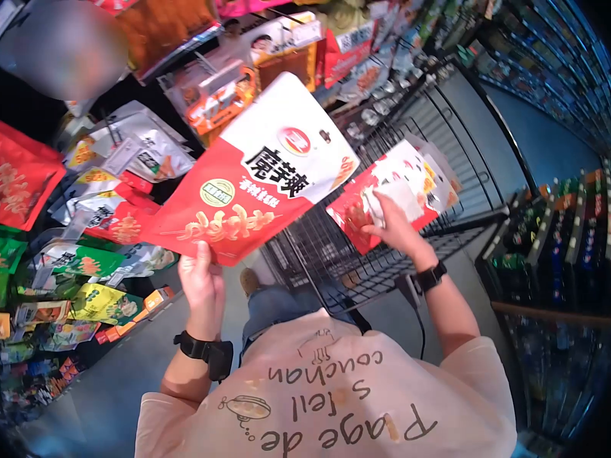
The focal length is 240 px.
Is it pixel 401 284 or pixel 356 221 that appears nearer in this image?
pixel 401 284

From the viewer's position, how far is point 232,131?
0.630 ft

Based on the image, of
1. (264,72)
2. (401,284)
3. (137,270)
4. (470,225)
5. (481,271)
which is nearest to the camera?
(401,284)

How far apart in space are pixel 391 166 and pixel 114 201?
70.4 centimetres

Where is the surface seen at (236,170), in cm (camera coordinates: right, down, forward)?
(-7.1, -6.0, 22.9)

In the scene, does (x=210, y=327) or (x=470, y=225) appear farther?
(x=470, y=225)

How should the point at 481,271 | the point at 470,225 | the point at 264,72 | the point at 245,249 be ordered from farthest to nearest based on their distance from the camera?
the point at 481,271, the point at 470,225, the point at 264,72, the point at 245,249

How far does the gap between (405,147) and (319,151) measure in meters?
0.495

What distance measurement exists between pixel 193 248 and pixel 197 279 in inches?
1.71

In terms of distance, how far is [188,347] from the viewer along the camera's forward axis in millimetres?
284

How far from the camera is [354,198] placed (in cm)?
64.3

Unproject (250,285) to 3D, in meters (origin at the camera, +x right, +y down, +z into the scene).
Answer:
(-0.300, 0.312, 1.248)

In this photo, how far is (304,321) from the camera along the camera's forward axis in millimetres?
426

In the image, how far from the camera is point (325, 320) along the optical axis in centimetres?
41.0

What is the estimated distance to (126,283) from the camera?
33.29 inches

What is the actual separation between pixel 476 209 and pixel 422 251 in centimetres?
57.4

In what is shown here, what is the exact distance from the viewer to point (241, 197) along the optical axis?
25.6cm

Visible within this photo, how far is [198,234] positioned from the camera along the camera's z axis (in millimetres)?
275

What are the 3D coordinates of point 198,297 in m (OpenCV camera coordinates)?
(-0.142, 0.095, 0.285)

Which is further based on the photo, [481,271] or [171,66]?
[481,271]

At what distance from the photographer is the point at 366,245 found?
64.6cm

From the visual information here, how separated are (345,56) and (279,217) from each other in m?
0.491

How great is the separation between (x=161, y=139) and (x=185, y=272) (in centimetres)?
27.9
